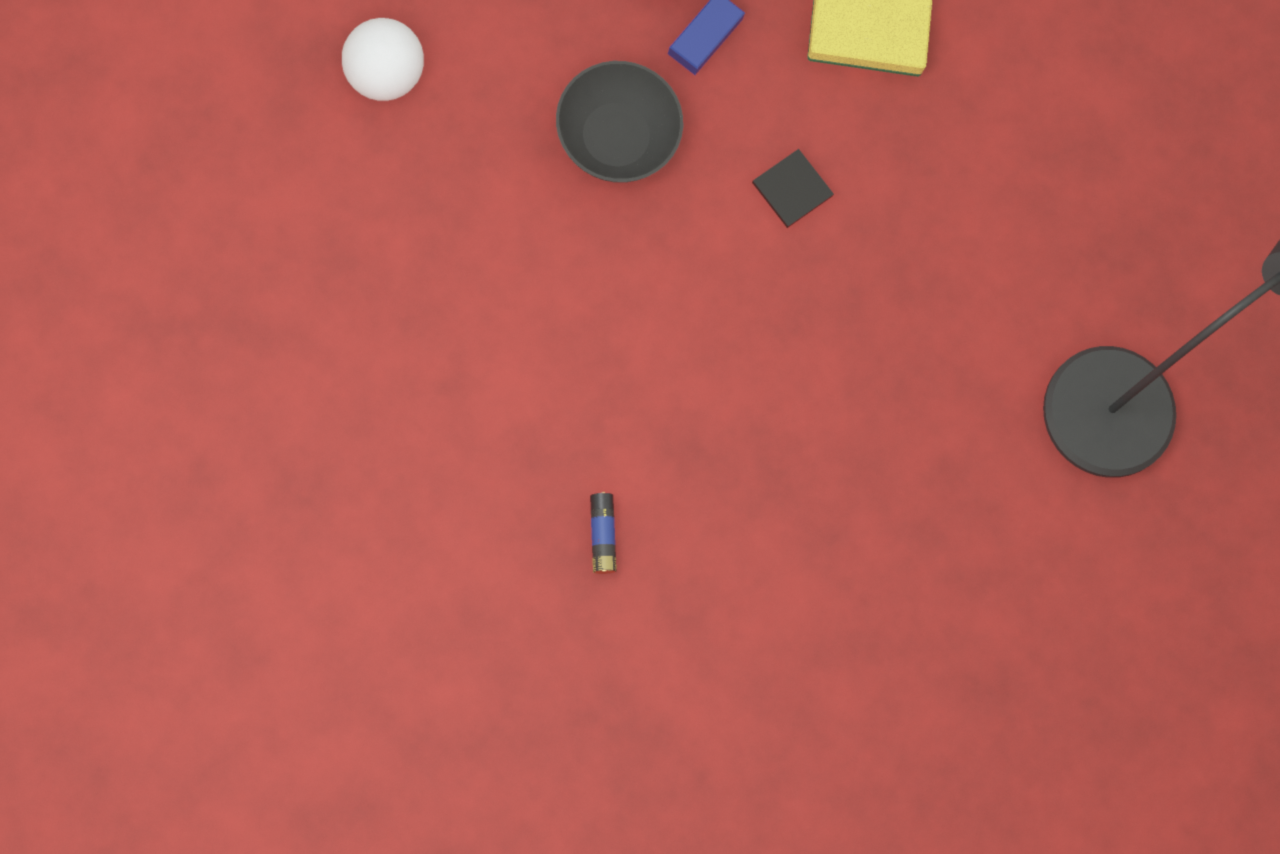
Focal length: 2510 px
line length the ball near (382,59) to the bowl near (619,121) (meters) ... 0.23
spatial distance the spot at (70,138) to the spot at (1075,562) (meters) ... 0.99
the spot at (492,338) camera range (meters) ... 2.28
